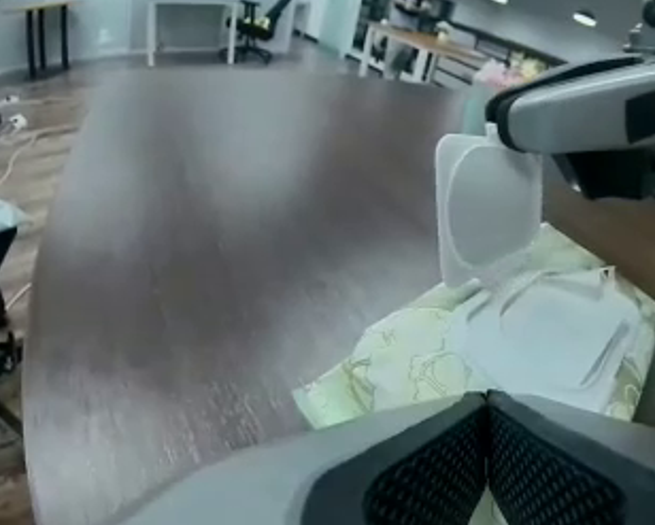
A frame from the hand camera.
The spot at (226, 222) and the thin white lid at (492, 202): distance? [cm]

19.4

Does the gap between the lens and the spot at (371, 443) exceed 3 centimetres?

yep

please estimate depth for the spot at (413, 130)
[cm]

44.1

